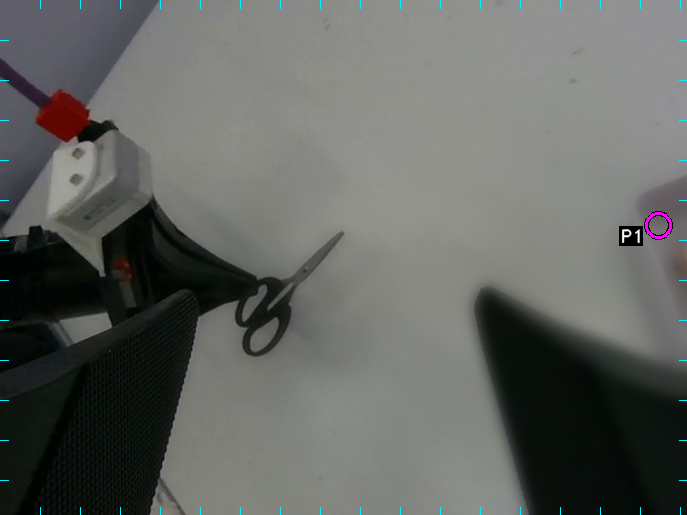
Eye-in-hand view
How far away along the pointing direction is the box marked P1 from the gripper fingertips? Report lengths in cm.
12.5 cm
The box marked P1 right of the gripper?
yep
